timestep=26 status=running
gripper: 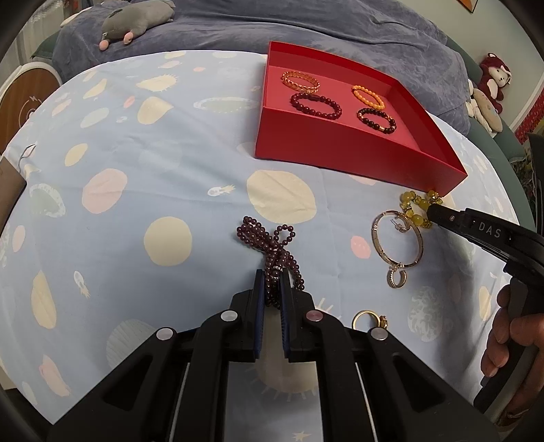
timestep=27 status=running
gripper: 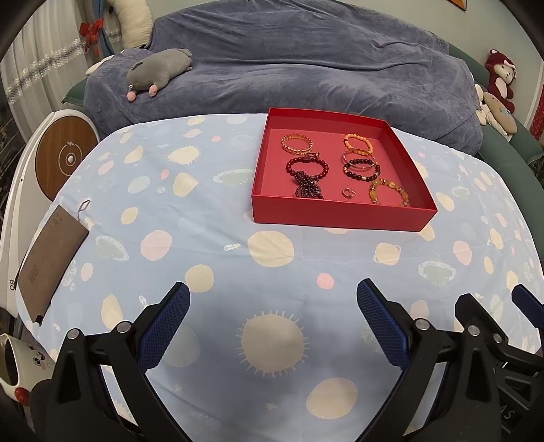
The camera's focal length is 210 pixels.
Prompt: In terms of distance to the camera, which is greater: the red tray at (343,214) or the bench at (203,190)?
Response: The bench

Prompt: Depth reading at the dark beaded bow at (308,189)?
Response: 29.0 cm

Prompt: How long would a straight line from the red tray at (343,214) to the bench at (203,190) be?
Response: 19.5 cm

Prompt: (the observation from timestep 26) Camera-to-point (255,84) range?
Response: 24.0 cm

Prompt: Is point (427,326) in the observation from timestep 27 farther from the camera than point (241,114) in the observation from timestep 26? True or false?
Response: False

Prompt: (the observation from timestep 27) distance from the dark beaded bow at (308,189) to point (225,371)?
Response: 24.7 cm

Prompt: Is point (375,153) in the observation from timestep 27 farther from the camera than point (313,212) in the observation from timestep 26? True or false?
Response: True

